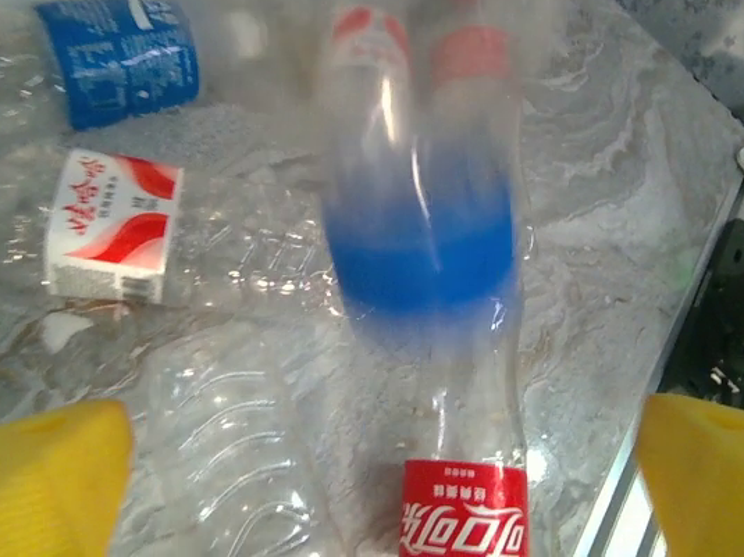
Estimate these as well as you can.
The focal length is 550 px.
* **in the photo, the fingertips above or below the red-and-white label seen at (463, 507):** above
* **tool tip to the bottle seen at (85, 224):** 0.19 m
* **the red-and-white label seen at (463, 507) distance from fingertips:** 0.18 m
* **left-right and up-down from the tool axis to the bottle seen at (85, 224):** left by 0.12 m and down by 0.03 m
